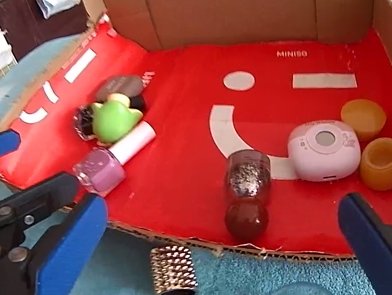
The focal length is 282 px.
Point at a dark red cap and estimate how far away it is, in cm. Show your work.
Pixel: (248, 186)
Edge pixels: (226, 196), (269, 197)
Size in the image = √((269 − 226)² + (197 − 196)²) = 43 px
Real size ≈ 2.7 cm
Depth = focal length × real size ÷ size in the image = 282 × 2.7 ÷ 43 = 17.7 cm
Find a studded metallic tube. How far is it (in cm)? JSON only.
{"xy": [173, 274], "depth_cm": 13.7}
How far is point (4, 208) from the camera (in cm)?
9.6
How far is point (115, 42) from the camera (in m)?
0.364
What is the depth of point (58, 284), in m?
0.063
